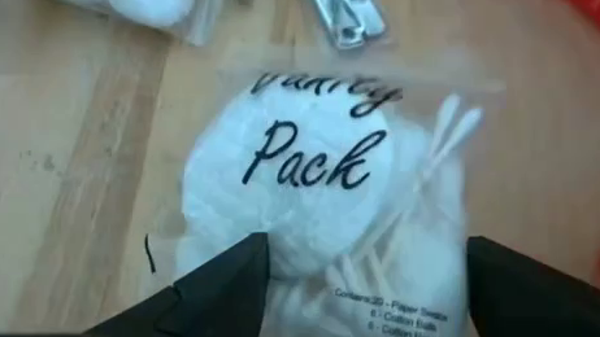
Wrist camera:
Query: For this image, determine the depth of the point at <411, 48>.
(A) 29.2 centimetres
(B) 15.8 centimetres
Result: B
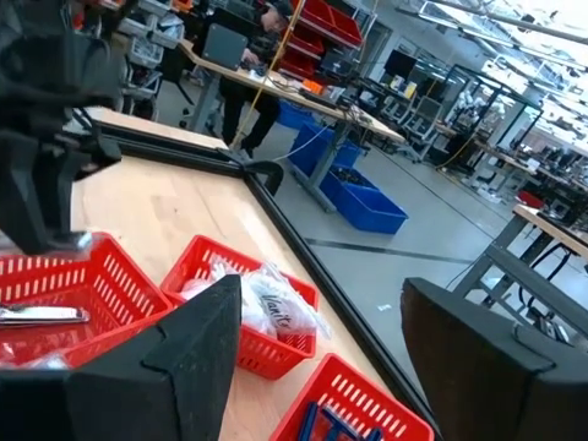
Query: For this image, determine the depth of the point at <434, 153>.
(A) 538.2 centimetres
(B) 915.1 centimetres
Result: A
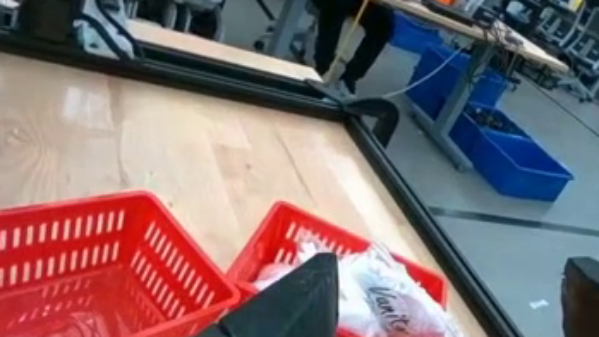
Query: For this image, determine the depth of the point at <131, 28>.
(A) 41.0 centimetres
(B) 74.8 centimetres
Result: B
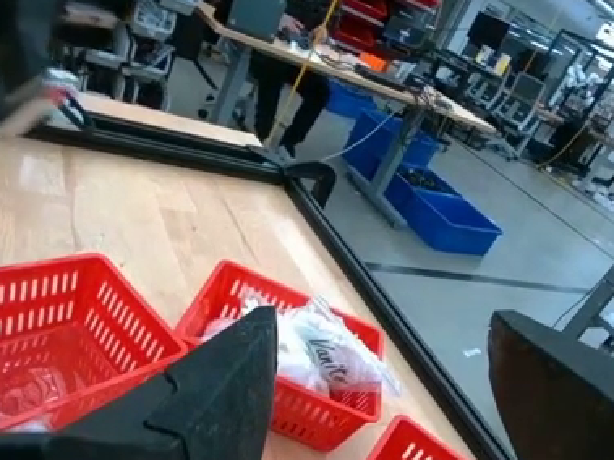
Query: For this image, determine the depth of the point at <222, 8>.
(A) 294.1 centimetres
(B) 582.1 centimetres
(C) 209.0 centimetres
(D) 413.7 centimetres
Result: C
